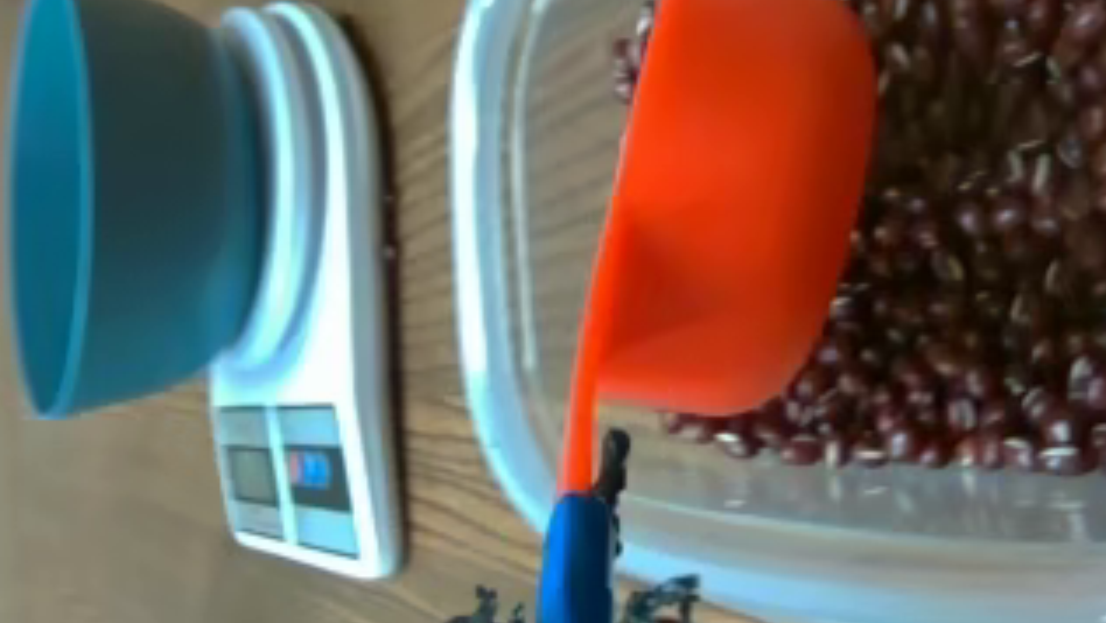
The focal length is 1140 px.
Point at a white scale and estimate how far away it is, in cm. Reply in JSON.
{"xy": [299, 376], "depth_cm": 42.3}
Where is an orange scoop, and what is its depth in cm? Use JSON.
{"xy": [733, 211], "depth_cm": 13.7}
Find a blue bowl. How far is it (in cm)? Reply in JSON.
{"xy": [134, 145], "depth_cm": 36.4}
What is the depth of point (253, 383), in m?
0.463
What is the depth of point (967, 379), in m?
0.180
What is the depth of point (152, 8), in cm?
40.5
